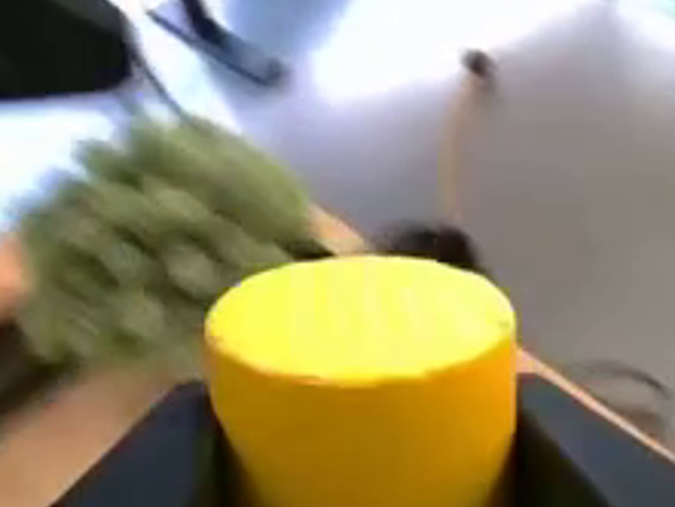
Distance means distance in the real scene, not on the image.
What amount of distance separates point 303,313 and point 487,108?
2.139 meters

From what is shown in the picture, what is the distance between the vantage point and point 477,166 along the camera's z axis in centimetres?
205.0

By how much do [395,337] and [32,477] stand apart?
48.9cm

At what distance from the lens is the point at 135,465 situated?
0.084m

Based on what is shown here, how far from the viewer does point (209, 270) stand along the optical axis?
46.4cm

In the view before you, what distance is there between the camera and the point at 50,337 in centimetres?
48.0

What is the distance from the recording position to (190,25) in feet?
9.133

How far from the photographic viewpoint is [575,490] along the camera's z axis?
0.082 meters

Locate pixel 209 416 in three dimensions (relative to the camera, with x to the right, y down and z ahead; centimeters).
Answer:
(-1.3, 1.6, 9.5)

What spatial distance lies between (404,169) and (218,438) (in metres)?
2.032

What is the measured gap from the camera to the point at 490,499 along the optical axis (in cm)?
9.1

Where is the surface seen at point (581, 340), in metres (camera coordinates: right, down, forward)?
(0.393, 0.142, 1.654)

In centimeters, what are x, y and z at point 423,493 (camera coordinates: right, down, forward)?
(0.7, 2.1, 8.6)

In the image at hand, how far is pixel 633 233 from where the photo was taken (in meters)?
1.797

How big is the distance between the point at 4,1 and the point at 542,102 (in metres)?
2.049

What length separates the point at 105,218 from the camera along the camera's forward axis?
0.460 meters

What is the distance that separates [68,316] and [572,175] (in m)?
1.602

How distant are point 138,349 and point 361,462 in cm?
40.3
